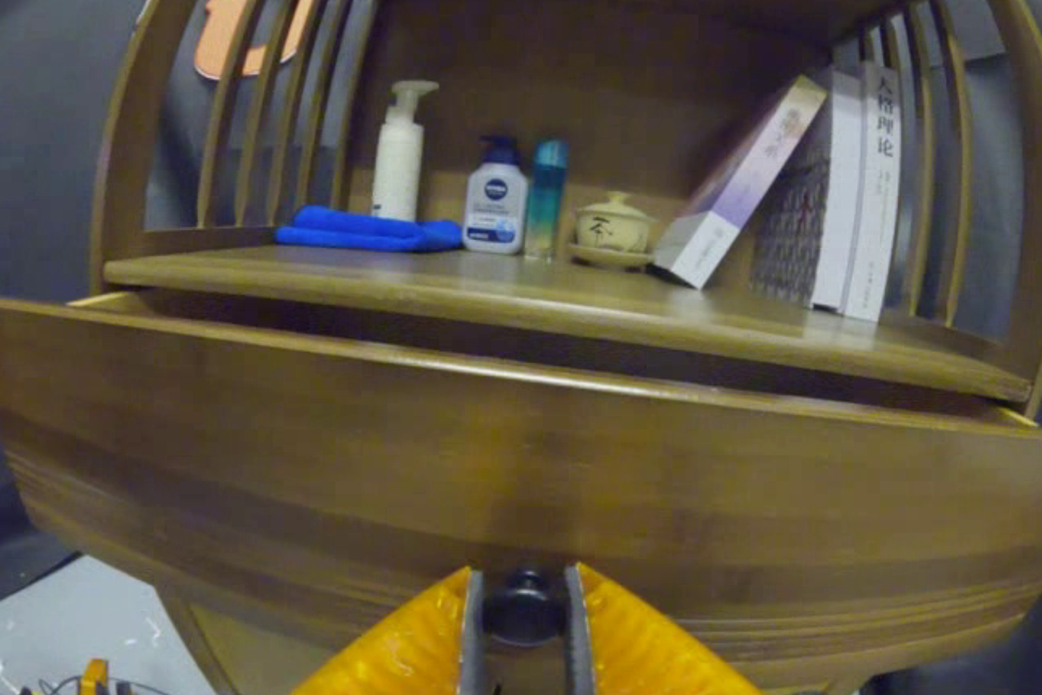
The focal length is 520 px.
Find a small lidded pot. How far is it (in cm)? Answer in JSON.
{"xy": [611, 227], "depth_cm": 44.9}
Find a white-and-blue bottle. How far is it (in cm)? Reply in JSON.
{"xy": [498, 196], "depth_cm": 49.4}
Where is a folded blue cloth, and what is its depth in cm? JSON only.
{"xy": [367, 230], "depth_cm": 40.8}
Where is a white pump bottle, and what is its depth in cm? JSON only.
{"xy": [401, 154], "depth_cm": 45.0}
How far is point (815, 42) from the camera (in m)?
0.40
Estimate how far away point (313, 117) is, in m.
0.42
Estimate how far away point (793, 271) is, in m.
0.41
